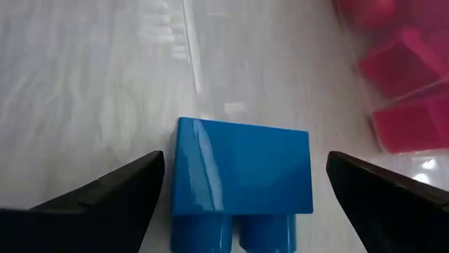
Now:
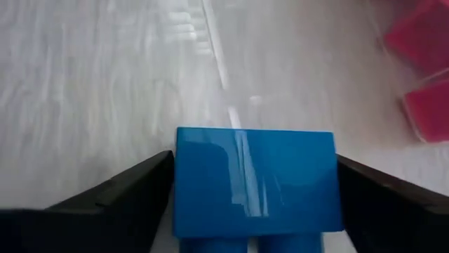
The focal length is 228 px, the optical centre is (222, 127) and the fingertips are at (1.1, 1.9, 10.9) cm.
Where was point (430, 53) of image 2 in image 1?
[392, 81]
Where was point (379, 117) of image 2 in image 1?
[351, 130]
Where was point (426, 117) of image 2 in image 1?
[388, 132]
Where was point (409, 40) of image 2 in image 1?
[377, 69]
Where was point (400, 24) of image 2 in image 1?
[372, 57]
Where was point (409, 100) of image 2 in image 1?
[376, 117]
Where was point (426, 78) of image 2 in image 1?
[391, 100]
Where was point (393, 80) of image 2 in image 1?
[364, 100]
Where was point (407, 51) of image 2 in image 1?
[375, 78]
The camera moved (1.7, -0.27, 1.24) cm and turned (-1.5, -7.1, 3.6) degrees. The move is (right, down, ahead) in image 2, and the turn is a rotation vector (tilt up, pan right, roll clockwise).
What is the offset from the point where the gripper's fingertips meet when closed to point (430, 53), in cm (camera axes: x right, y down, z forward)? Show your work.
Match in image 1: (392, 81)
Lens distortion: small
With the camera's turn undone = (392, 81) rotated by (1.5, 7.1, -3.6) degrees = (438, 56)
Shift in x = 438 − 430 = 8 px, too small to triangulate
Depth ≈ 13.0 cm
Right of the camera = (x − centre x) × depth / focal length = (430 − 222) × 13.0 / 228 = 11.9 cm
Down from the camera = (y − centre y) × depth / focal length = (53 − 127) × 13.0 / 228 = -4.2 cm
Offset = (right, down, depth) − fingertips = (11.9, -4.2, 13.0) − (1.1, 1.9, 10.9) = (10.8, -6.1, 2.1) cm
Between the fingers? no
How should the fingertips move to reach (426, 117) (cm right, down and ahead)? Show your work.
Match in image 1: (388, 132)
Lens distortion: small
With the camera's turn undone = (388, 132) rotated by (1.5, 7.1, -3.6) degrees = (436, 114)
Shift in x = 436 − 426 = 10 px
Pixels from centre = 436 − 222 = 214 px
Depth = (focal length × move right − pixels from centre × move ahead) / shift = (228 × 1.7 − 214 × 1.24) / 10 = (387.6 − 265.36) / 10 = 122.24 / 10 = 12.2 cm
Right of the camera = (x − centre x) × depth / focal length = (426 − 222) × 12.2 / 228 = 10.9 cm
Down from the camera = (y − centre y) × depth / focal length = (117 − 127) × 12.2 / 228 = -0.5 cm
Offset = (right, down, depth) − fingertips = (10.9, -0.5, 12.2) − (1.1, 1.9, 10.9) = (9.8, -2.4, 1.3) cm
Between the fingers? no
